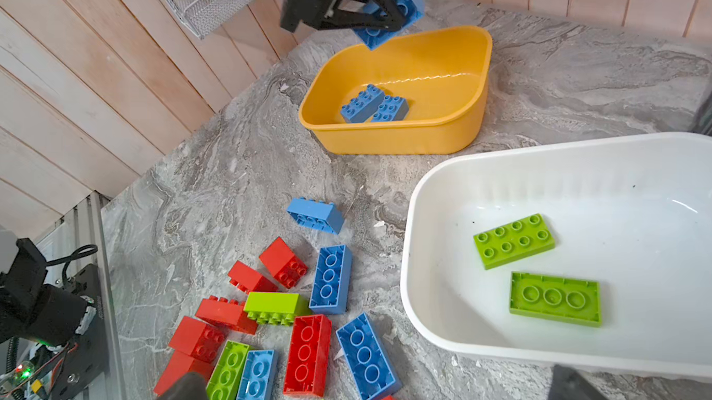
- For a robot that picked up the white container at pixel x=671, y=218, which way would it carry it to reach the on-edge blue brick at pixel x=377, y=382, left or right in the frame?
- left
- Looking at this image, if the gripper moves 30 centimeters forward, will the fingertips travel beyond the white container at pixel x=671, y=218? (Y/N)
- Y
